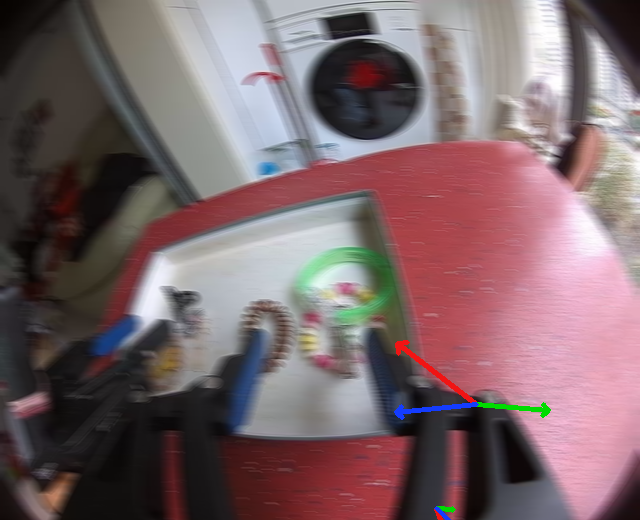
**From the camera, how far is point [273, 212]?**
Approximately 10.1 inches.

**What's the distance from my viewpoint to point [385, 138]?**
Approximately 39.8 inches.

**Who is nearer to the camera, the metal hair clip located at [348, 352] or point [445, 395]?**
Point [445, 395].

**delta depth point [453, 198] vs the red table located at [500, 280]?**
Approximately 2.7 inches.

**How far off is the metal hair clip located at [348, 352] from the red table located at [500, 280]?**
Approximately 5.9 inches.

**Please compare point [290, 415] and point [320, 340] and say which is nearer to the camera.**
Point [290, 415].

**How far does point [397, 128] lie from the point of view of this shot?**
Approximately 37.6 inches.

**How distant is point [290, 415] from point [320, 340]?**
Approximately 2.5 inches.

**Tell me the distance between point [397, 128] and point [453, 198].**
Approximately 37.6 inches.

